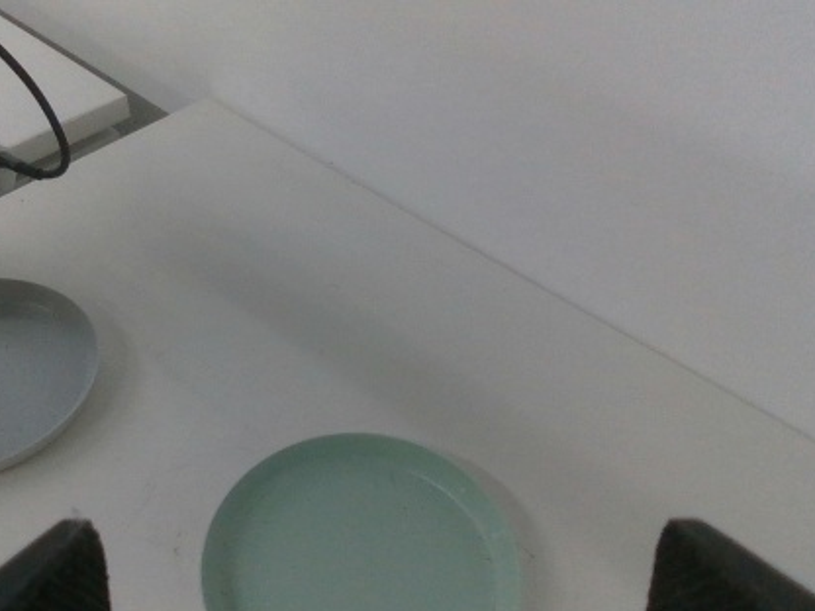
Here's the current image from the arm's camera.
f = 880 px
fingertip approach offset of the green bowl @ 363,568 ... 35.6 centimeters
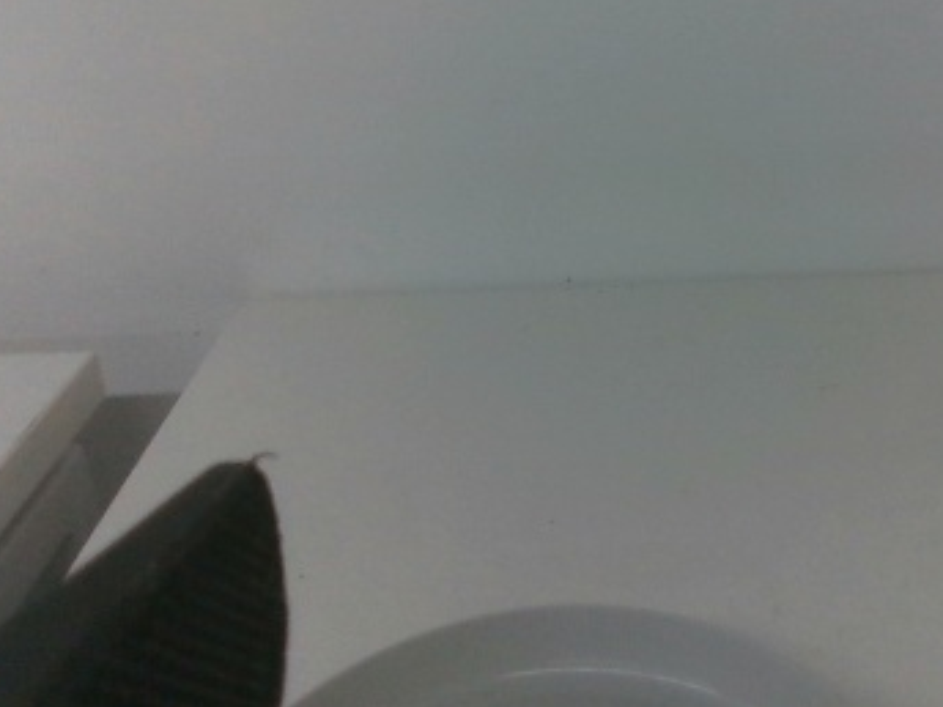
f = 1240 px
fingertip approach offset of the grey-blue bowl @ 538,667 ... 20.4 centimeters
